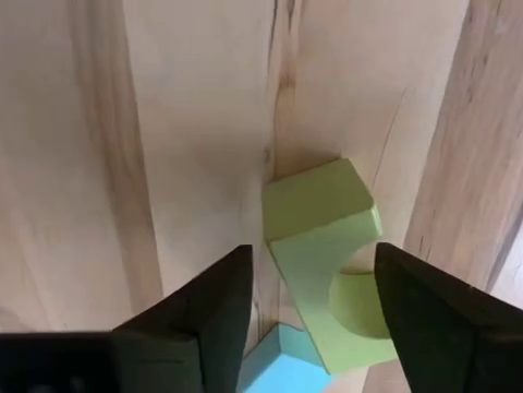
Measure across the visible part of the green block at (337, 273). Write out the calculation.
Physical size: about 6.6 cm
Endpoints: (303, 172), (369, 365)
Apparent size = sqrt((369 - 303)^2 + (365 - 172)^2) = 204 px
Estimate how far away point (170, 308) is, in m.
0.066
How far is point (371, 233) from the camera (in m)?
0.091
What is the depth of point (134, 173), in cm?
10.7
